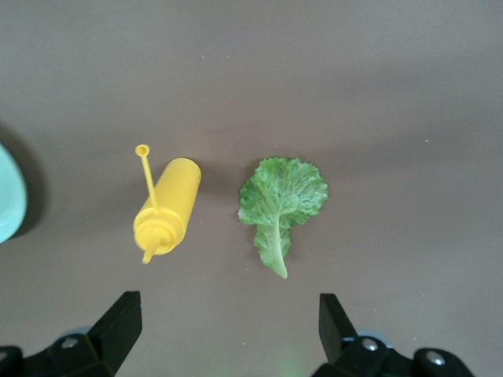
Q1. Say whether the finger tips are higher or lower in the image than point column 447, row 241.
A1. The finger tips are lower in the image.

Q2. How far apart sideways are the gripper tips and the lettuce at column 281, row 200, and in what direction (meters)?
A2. About 0.051 meters right.

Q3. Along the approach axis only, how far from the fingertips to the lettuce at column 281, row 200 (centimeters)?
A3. It's 24.6 centimeters.

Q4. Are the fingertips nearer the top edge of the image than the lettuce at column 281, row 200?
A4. No.

